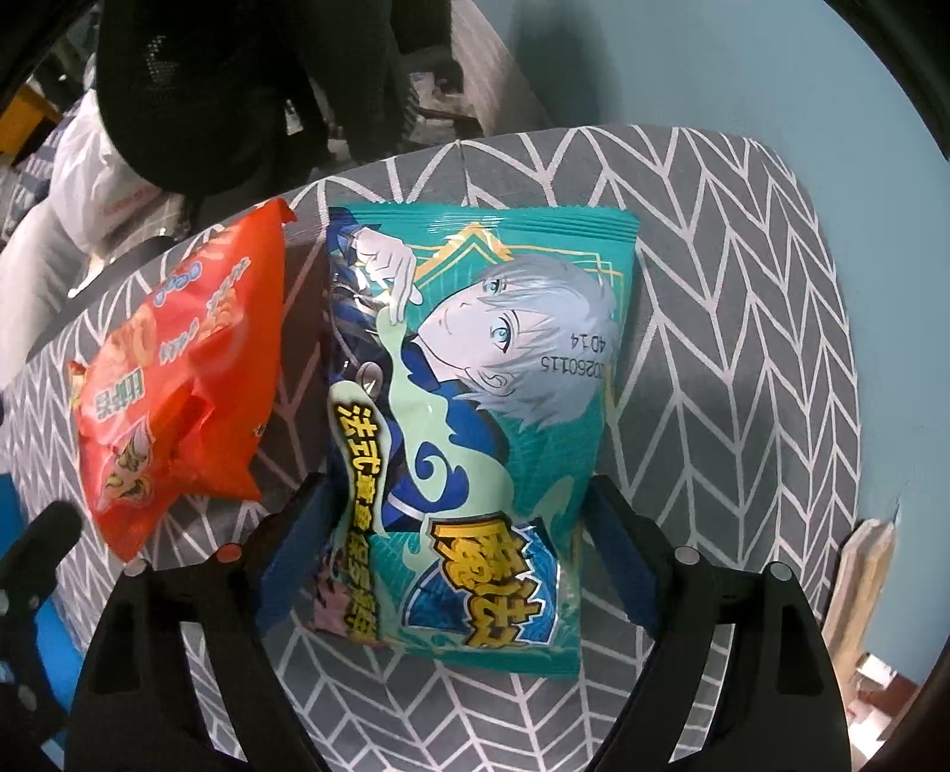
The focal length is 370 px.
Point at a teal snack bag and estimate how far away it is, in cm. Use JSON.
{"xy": [475, 416], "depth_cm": 9.0}
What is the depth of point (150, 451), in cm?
7.3
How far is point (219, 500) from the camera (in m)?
0.114
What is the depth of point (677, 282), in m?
0.114
